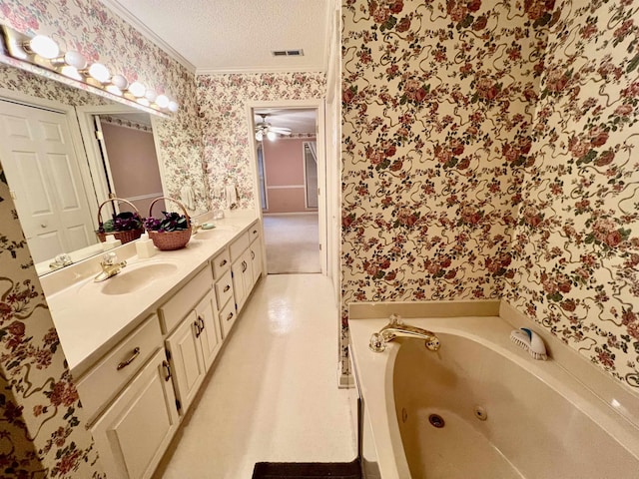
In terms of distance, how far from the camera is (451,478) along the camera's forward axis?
98 centimetres

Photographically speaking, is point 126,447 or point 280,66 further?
point 280,66

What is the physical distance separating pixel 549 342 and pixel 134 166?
2553 mm

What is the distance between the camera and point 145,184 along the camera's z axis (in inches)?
72.9

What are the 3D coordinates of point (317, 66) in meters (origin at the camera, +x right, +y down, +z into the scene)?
(-0.03, -1.78, 2.58)

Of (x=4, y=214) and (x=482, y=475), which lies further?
(x=482, y=475)

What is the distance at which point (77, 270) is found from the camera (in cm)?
125

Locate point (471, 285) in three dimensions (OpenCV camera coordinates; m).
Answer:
(0.81, 0.25, 1.33)

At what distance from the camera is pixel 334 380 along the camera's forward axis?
162cm

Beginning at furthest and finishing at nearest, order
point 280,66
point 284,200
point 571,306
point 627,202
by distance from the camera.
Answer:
point 284,200, point 280,66, point 571,306, point 627,202

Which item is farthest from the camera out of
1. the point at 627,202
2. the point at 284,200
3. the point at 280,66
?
the point at 284,200

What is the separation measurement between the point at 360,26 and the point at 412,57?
0.25 meters

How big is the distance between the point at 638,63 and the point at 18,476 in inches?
70.4

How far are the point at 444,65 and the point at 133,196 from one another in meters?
1.97

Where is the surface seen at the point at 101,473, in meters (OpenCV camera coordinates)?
(-0.54, 0.58, 0.62)

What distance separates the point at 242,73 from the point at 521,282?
300 cm

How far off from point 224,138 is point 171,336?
228 centimetres

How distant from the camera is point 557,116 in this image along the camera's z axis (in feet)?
3.26

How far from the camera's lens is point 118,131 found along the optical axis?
1640 millimetres

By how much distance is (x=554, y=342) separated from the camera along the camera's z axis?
103cm

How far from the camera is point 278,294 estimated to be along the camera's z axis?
2791 millimetres

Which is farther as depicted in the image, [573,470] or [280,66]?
[280,66]

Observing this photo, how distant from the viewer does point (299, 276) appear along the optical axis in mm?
3234
